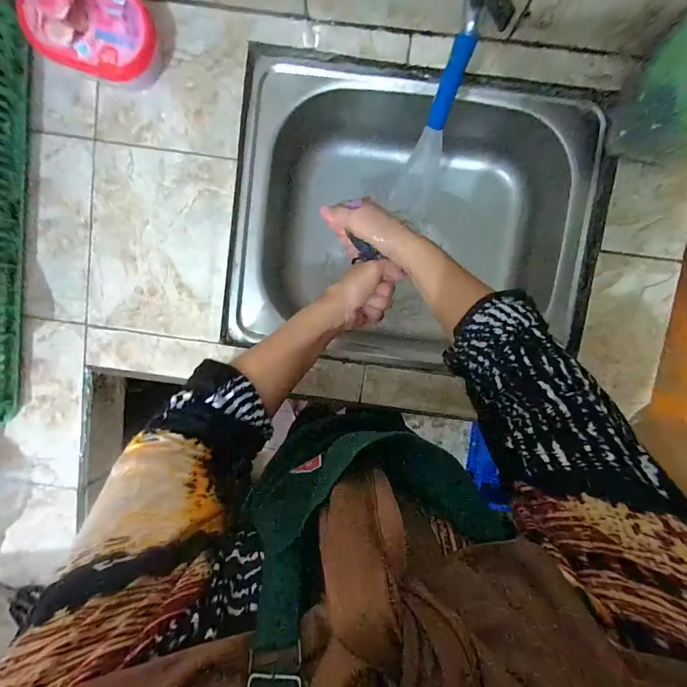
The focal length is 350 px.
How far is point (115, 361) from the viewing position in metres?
0.492

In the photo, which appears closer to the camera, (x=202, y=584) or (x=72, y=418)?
(x=202, y=584)

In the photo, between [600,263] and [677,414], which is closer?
[600,263]

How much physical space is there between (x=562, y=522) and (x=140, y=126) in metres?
0.626

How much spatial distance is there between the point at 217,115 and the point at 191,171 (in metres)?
0.079

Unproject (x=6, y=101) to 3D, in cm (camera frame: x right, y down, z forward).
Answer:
(-42.8, -30.7, 44.0)

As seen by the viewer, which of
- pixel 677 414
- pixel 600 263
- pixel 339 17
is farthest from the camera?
pixel 677 414

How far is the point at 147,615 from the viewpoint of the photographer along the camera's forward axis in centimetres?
18.2

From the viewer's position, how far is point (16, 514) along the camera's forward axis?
0.534 meters

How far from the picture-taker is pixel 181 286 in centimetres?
48.3

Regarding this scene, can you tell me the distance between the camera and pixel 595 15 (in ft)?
1.234

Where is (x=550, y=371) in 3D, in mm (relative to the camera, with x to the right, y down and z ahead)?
(171, 23, 287)

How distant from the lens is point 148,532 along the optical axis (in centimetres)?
22.9

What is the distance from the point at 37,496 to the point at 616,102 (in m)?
0.953

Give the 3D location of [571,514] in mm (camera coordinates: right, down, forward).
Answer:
(145, 109, 220)

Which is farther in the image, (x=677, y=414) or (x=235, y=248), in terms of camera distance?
(x=677, y=414)

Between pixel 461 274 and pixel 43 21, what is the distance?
556 mm

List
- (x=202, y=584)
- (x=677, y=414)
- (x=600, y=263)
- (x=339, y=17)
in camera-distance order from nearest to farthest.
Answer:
(x=202, y=584), (x=339, y=17), (x=600, y=263), (x=677, y=414)

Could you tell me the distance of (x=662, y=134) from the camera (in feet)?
1.332

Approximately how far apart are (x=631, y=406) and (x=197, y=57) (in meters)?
0.738

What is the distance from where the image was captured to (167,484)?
0.267m

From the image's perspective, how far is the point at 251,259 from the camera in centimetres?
50.1

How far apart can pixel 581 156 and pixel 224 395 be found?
0.545 meters
